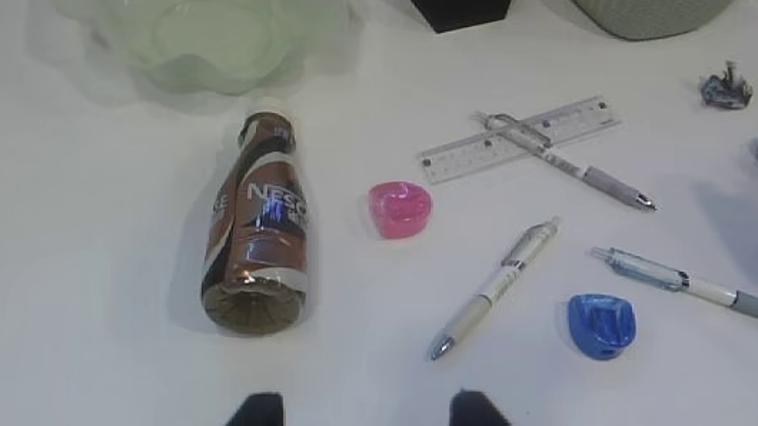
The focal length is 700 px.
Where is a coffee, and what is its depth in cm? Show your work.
Location: (259, 225)
Endpoints: (212, 224), (306, 224)
Size in pixels = 306 - 212 = 94 px
Actual size ≈ 5.4 cm
Distance = focal length * actual size / size in pixels = 700 * 5.4 / 94 = 40.2 cm
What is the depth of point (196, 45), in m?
0.55
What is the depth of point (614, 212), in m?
0.51
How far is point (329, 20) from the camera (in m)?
0.55
